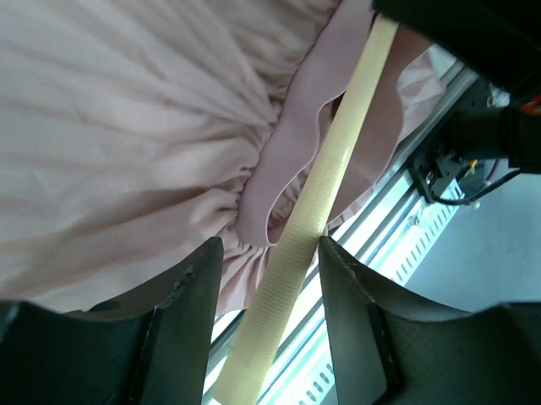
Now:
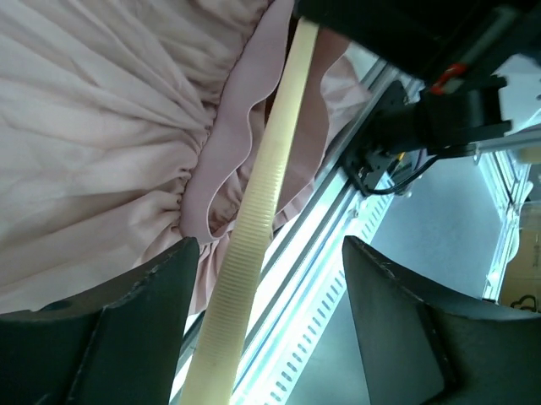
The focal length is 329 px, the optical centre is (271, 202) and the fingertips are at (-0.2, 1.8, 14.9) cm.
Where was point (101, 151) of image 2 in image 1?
[164, 146]
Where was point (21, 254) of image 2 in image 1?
[88, 244]
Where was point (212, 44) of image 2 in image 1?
[284, 34]
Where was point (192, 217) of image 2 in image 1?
[249, 217]
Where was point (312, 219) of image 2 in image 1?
[370, 222]
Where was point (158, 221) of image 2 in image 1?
[217, 220]
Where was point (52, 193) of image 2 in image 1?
[118, 187]
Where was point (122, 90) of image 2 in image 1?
[188, 84]
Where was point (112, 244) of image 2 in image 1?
[174, 240]
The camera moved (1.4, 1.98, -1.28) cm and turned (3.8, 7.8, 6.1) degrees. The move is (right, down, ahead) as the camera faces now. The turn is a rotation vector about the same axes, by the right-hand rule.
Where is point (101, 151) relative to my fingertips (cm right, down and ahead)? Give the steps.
Match in image 1: (164, 146)
Lens distortion: small
Corrected for the turn = (164, 146) rotated by (-3.8, -7.8, -6.1) degrees = (108, 180)
Disparity in y = 180 - 151 = 29 px
Pixels from centre = 180 - 202 = -22 px
Depth = (focal length * move down - pixels from centre * move ahead) / disparity = (329 * 1.98 - (-22) * (-1.28)) / 29 = (651.42 - 28.16) / 29 = 623.26 / 29 = 21.5 cm
Right of the camera = (x - centre x) * depth / focal length = (101 - 271) * 21.5 / 329 = -11.1 cm
Down from the camera = (y - centre y) * depth / focal length = (151 - 202) * 21.5 / 329 = -3.3 cm
Offset = (right, down, depth) - fingertips = (-11.1, -3.3, 21.5) - (-0.2, 1.8, 14.9) = (-10.9, -5.1, 6.6) cm
Is that point where the fingertips would close? no
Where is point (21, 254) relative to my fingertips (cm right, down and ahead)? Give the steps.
Match in image 1: (88, 244)
Lens distortion: small
Corrected for the turn = (88, 244) rotated by (-3.8, -7.8, -6.1) degrees = (29, 295)
Disparity in y = 295 - 254 = 41 px
Pixels from centre = 295 - 202 = 93 px
Depth = (focal length * move down - pixels from centre * move ahead) / disparity = (329 * 1.98 - 93 * (-1.28)) / 41 = (651.42 - (-119.04)) / 41 = 770.46 / 41 = 18.8 cm
Right of the camera: about -14.5 cm
Down from the camera: about 3.1 cm
Offset = (right, down, depth) - fingertips = (-14.5, 3.1, 18.8) - (-0.2, 1.8, 14.9) = (-14.3, 1.3, 3.9) cm
Is that point where the fingertips would close? no
